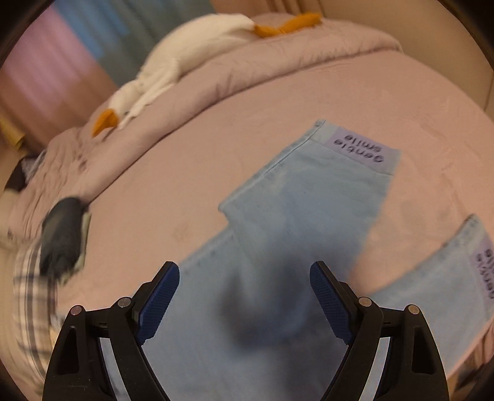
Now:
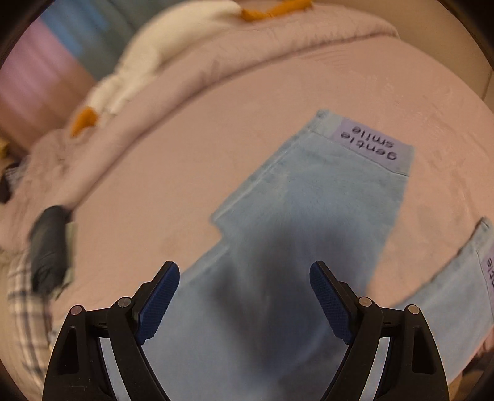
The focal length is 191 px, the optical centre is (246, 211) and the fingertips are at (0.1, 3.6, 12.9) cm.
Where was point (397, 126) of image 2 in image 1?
[387, 133]
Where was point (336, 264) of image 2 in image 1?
[325, 250]
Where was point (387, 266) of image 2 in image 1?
[370, 254]
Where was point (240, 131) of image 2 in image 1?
[248, 137]
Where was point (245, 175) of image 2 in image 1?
[250, 174]
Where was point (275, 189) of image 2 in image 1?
[274, 184]
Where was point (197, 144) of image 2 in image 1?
[210, 147]
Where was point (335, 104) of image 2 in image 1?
[332, 114]
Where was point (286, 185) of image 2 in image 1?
[284, 182]
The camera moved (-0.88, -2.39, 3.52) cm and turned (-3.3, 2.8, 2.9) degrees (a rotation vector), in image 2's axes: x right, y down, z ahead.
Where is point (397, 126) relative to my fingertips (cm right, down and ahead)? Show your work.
Same point in image 1: (387, 133)
Lens distortion: too large to triangulate
Estimated depth ~ 17.7 cm
Right of the camera ~ 20.3 cm
Down from the camera ~ -11.5 cm
Offset = (right, down, depth) - fingertips = (20.3, -11.5, 17.7) - (0.1, 3.6, 12.9) = (20.2, -15.1, 4.8) cm
Is that point where the fingertips would close? no
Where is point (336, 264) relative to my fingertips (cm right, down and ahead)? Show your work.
Same point in image 1: (325, 250)
Lens distortion: too large to triangulate
Estimated depth ~ 15.6 cm
Right of the camera ~ 8.2 cm
Down from the camera ~ 4.8 cm
Offset = (right, down, depth) - fingertips = (8.2, 4.8, 15.6) - (0.1, 3.6, 12.9) = (8.1, 1.2, 2.7) cm
Is that point where the fingertips would close? no
